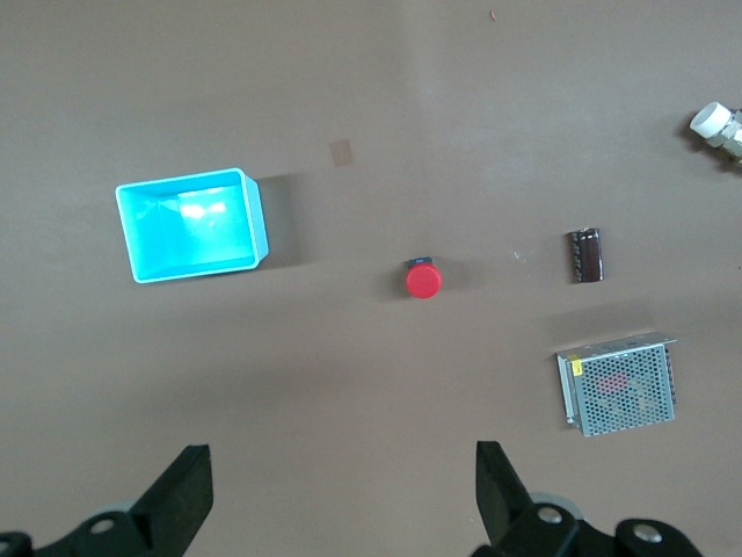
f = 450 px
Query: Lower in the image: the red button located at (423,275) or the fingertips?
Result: the fingertips
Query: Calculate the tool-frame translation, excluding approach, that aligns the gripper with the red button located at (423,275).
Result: right by 6.3 cm, up by 4.2 cm
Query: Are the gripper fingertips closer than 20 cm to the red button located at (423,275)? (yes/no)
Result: no
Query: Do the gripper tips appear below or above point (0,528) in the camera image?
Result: above
